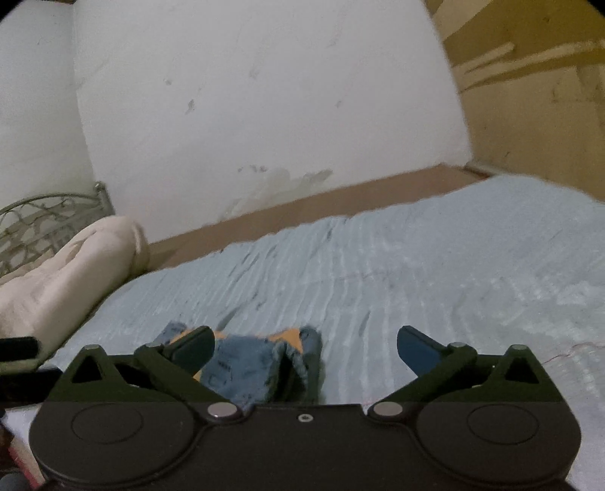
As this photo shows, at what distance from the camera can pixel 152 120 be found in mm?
1385

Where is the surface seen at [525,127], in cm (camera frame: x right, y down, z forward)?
(70.6, -42.5, 63.1)

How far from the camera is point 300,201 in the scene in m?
1.363

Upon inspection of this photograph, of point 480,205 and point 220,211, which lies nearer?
point 480,205

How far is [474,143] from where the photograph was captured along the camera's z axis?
3.668ft

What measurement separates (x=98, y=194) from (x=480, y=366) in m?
2.198

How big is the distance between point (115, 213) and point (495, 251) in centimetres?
215.9

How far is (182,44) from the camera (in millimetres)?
1162

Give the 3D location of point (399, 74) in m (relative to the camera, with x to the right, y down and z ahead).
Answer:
(0.455, -0.905, 1.114)

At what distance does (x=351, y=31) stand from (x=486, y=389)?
5.068 ft

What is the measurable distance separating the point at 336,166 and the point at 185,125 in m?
0.892

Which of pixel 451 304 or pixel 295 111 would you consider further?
pixel 295 111

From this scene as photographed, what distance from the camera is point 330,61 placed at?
1145 millimetres

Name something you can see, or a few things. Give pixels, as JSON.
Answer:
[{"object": "jeans", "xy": [257, 362]}]

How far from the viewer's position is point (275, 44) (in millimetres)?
1135

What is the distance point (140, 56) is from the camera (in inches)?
47.21

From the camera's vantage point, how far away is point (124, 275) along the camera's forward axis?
2.861 ft

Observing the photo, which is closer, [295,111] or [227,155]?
[295,111]
